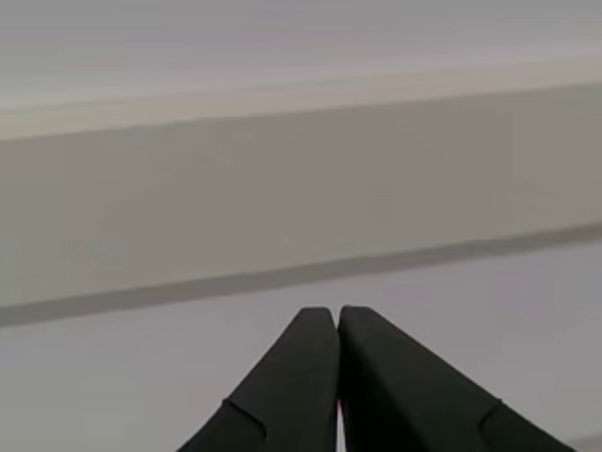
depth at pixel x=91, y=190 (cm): 45.7
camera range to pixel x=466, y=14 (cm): 49.5
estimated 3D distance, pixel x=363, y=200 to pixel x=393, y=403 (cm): 44.3
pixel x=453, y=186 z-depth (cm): 53.0
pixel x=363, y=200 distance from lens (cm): 51.5
